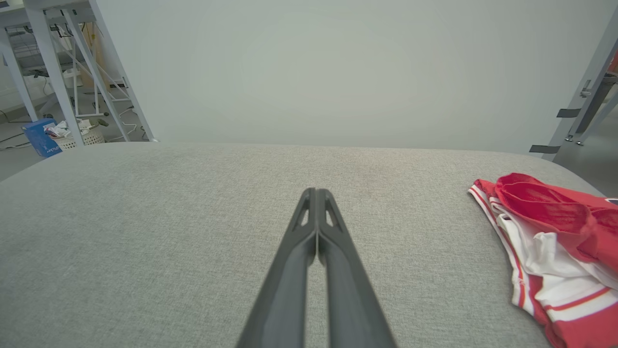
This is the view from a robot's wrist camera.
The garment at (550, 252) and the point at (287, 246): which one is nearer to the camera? point at (287, 246)
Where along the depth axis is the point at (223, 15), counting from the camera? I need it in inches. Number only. 22.0
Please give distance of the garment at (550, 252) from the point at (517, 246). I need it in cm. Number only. 2.6
